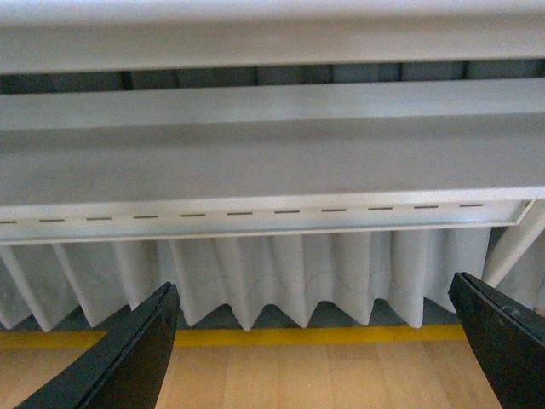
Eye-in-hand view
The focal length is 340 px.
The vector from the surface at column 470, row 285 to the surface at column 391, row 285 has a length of 76.1 cm.
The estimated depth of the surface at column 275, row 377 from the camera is 71.3 cm.
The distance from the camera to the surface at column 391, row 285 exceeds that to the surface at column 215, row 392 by 10.6 cm.
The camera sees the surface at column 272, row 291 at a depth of 82.2 cm.
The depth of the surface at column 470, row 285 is 9.0 cm.
